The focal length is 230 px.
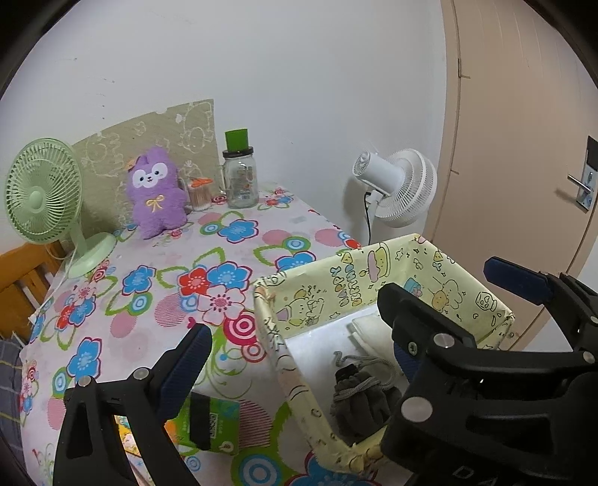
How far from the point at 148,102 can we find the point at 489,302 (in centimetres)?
73.6

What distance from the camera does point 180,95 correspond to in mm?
406

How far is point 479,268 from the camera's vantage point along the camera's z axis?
0.916 meters

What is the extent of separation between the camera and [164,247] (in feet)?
1.338

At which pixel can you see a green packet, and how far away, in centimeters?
(216,422), 14.8 centimeters

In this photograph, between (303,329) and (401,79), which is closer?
(303,329)

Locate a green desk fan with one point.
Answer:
(40, 194)

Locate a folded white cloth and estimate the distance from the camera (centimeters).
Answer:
(369, 329), 22.1 centimeters

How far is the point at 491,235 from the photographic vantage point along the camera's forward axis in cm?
79.8

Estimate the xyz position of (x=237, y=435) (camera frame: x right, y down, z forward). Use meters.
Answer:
(-0.053, 0.145, 0.146)

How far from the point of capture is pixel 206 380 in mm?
205

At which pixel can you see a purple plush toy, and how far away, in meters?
(157,190), 0.418 meters

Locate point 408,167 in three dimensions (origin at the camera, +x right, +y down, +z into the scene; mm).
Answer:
(348, -306, 648)

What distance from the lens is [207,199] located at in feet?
1.767

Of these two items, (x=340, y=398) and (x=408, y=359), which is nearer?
(x=408, y=359)

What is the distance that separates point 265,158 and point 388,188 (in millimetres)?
395

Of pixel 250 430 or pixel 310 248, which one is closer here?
pixel 250 430

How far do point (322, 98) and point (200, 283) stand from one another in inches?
25.15

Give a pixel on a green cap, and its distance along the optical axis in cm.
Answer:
(237, 140), 43.9 cm

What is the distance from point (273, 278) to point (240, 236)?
0.876ft

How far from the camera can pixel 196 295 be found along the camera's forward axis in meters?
0.305

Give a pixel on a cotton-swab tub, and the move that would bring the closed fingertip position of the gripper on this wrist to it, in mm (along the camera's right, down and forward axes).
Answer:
(200, 194), offset (-248, -199, 380)

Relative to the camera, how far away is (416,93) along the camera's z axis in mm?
697
